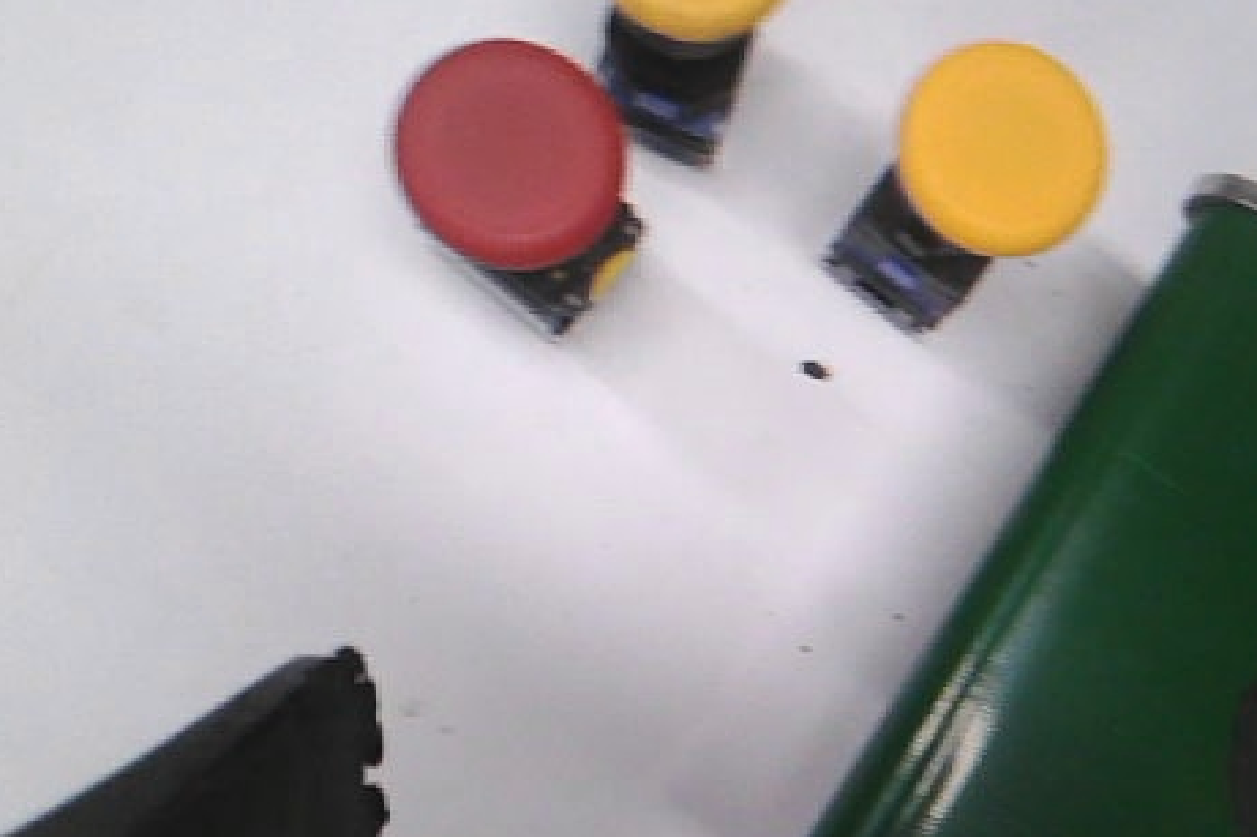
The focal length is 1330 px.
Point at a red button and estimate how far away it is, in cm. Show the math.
Position in the image: (505, 134)
Edge pixels: (396, 155), (623, 155)
Span in pixels = 623 - 396 = 227 px
Actual span: about 3.7 cm
Distance = focal length * actual span / span in pixels = 1330 * 3.7 / 227 = 21.7 cm
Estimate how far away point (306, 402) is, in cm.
28.6
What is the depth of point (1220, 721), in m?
0.24
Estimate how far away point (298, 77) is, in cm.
29.2
